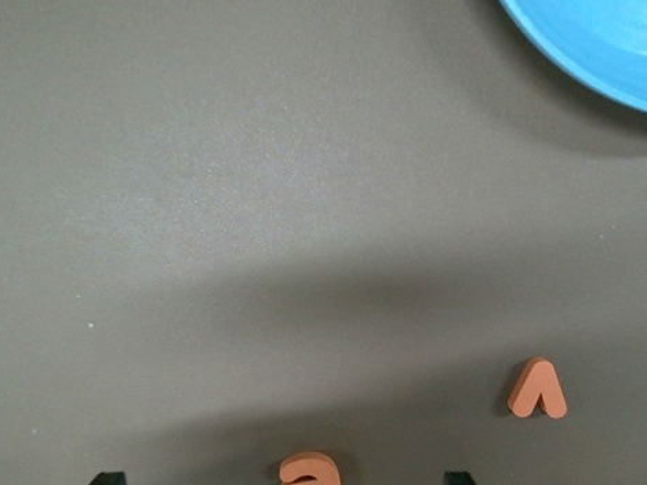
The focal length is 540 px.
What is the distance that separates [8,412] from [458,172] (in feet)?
0.698

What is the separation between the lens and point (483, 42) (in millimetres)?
222

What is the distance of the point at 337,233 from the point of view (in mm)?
221

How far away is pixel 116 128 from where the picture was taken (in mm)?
218

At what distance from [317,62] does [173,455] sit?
6.83 inches

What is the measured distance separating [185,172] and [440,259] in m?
0.110

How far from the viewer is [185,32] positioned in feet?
0.717

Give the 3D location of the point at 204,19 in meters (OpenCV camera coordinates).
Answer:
(-0.047, -0.089, 0.219)

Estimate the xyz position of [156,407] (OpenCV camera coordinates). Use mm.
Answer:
(-70, 69, 219)

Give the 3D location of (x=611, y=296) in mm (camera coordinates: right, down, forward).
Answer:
(121, 23, 224)

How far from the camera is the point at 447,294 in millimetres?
222

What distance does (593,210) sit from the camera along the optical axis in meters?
0.223

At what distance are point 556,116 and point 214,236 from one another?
0.148 metres

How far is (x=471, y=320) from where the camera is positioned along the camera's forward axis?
0.222m

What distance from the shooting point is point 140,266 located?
219 mm

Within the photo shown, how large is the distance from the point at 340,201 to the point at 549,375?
0.112 metres

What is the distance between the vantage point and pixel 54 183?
0.714ft

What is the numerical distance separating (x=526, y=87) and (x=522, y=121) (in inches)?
0.55
